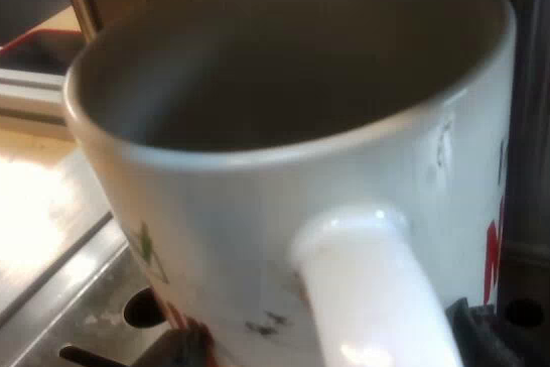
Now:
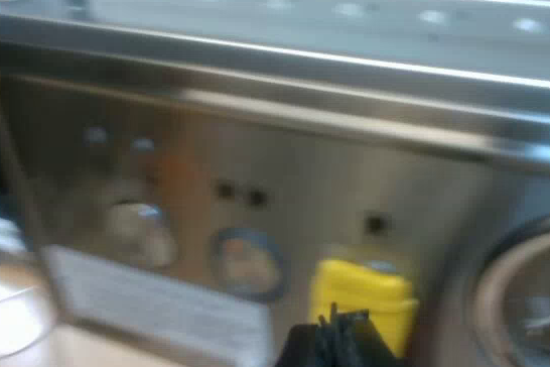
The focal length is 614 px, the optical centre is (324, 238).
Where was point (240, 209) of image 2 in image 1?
out of view
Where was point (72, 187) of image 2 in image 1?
out of view
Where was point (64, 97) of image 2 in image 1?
out of view
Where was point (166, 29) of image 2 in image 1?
out of view
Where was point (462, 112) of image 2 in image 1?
out of view
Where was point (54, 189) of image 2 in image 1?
out of view
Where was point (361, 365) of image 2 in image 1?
on the gripper
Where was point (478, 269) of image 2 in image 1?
out of view
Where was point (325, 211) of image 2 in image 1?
out of view
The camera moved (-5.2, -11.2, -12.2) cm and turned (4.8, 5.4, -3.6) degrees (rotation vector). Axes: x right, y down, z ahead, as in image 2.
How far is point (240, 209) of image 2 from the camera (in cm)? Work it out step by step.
Match in image 1: out of view, so can't triangulate
Depth by eye ~ 13.2 cm
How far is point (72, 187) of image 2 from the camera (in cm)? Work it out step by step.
Match in image 1: out of view, so can't triangulate
Depth by eye ~ 15.2 cm
